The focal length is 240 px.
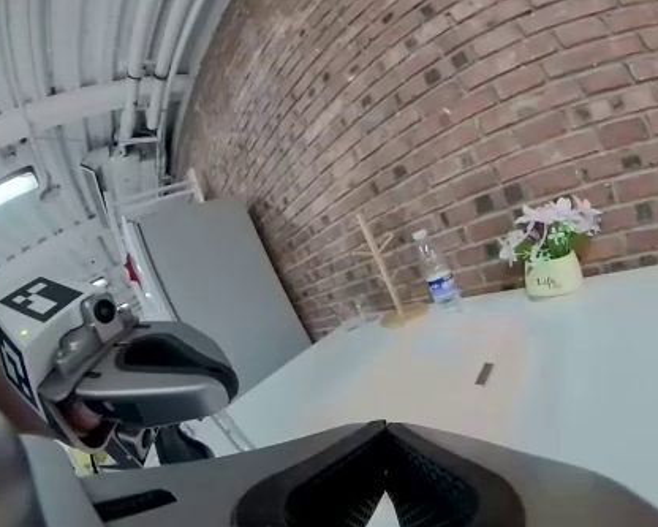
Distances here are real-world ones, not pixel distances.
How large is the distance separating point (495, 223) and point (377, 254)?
13.27 inches

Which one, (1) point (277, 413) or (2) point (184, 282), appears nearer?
(1) point (277, 413)

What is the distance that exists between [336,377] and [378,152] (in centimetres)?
63.7

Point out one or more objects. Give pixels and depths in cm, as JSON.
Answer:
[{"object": "flower pot", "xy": [552, 272], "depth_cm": 34.2}]

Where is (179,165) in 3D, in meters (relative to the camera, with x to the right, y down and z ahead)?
(-1.409, -0.931, 2.119)

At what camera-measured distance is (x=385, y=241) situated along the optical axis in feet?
2.523

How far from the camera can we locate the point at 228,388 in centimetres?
13.2

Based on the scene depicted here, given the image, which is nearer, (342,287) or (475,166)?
(475,166)

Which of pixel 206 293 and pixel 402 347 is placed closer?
pixel 402 347

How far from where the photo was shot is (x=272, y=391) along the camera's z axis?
62.5 cm

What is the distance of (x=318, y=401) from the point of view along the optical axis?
45.7cm

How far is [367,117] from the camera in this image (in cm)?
67.5

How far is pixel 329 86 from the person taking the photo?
73.3 centimetres

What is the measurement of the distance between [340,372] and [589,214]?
2.126 ft

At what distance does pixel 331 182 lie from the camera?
86.0cm

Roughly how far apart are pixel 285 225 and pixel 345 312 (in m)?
0.493

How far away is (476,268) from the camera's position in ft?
1.855

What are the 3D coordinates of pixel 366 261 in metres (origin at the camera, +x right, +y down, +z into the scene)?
(0.132, -0.007, 0.858)
